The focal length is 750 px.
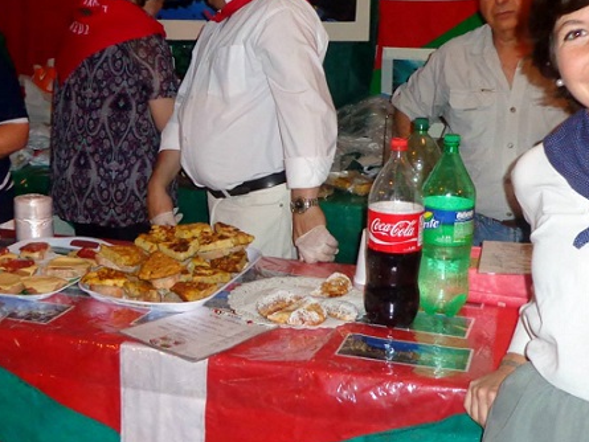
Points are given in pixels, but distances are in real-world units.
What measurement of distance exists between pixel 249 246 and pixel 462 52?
3.97ft

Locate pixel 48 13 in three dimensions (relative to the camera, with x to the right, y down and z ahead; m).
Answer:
(-1.35, -1.14, 4.11)

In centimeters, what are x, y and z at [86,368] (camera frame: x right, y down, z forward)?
(-45, 32, 160)

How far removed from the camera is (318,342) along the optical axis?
1579mm

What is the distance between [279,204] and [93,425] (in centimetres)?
106

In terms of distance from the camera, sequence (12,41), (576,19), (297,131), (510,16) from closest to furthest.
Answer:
(576,19)
(297,131)
(510,16)
(12,41)

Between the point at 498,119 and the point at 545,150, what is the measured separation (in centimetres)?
146

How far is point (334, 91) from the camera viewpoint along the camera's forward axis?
12.9 ft

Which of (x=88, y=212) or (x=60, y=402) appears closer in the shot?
(x=60, y=402)

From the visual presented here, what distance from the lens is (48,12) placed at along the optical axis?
4109 millimetres

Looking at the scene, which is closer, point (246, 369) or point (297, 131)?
point (246, 369)

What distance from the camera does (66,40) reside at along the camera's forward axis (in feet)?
9.09

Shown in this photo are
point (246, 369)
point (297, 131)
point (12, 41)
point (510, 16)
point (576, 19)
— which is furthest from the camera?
point (12, 41)

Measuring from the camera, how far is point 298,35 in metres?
2.26

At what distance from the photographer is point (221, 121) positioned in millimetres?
2407

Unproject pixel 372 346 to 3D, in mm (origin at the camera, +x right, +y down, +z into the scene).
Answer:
(162, 260, 1556)

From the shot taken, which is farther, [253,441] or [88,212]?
[88,212]

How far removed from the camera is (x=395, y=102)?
3.06 meters

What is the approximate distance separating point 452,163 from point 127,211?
56.4 inches

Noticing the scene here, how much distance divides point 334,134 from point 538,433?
4.21 feet

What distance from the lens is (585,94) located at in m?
1.16

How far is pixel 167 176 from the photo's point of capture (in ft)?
8.66

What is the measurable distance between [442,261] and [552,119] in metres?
1.19
